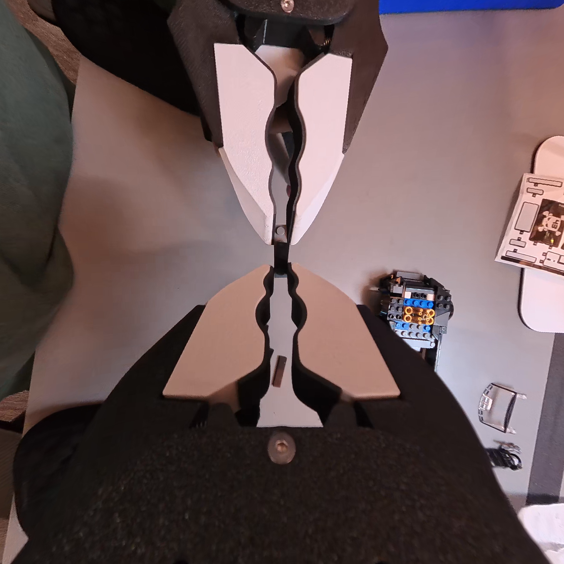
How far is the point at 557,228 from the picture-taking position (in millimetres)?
263

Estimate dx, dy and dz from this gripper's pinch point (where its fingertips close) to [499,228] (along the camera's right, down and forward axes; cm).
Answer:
(25.1, -5.3, 12.8)

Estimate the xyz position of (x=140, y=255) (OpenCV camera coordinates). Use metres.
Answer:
(-0.138, -0.026, 0.231)

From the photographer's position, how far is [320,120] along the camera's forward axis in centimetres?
11.9

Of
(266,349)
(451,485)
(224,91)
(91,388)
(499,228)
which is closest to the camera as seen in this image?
(451,485)

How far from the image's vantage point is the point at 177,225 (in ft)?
0.768

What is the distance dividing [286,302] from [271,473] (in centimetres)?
20.4

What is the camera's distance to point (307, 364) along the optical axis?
0.235 ft

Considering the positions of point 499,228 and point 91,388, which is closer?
point 91,388

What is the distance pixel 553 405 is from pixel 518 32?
0.438 metres

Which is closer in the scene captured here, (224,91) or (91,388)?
(224,91)

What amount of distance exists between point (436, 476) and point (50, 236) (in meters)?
0.299

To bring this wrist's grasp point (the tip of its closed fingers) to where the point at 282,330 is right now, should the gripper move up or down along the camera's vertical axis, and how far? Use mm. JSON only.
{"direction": "down", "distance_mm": 60}

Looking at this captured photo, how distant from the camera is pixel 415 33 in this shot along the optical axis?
25.3cm

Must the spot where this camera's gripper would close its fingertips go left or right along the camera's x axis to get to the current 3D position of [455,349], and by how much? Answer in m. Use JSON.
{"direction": "right", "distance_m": 0.201}

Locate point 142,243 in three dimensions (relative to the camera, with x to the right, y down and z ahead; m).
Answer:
(-0.136, -0.037, 0.231)

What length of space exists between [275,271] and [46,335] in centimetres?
24.1

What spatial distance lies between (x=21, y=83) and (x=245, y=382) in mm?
268

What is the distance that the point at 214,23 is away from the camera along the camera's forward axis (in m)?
0.102

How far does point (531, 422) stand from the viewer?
0.945ft

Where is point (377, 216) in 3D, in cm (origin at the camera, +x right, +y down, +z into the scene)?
(10.3, -7.1, 25.6)

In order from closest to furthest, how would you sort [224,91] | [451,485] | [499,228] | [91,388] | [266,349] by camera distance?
[451,485]
[266,349]
[224,91]
[91,388]
[499,228]

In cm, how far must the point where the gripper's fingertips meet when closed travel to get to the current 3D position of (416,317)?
16.6

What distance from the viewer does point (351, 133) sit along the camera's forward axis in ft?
0.402

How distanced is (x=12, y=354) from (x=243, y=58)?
27.1 centimetres

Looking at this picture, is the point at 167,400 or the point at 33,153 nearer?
the point at 167,400

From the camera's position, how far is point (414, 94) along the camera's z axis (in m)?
0.255
